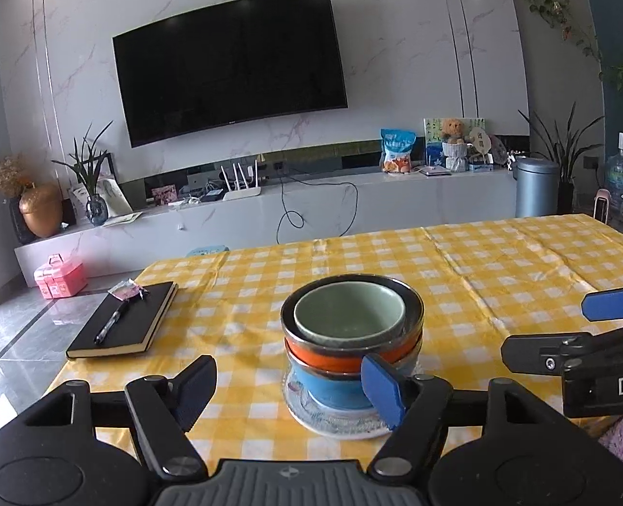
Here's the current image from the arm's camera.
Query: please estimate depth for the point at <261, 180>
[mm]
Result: 1960 millimeters
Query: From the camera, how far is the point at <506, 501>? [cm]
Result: 4.3 centimeters
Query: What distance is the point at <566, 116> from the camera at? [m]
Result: 1.828 meters
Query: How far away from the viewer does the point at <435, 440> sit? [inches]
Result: 2.7 inches
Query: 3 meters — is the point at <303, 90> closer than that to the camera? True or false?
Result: true
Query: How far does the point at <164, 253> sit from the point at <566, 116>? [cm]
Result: 267.5 centimeters
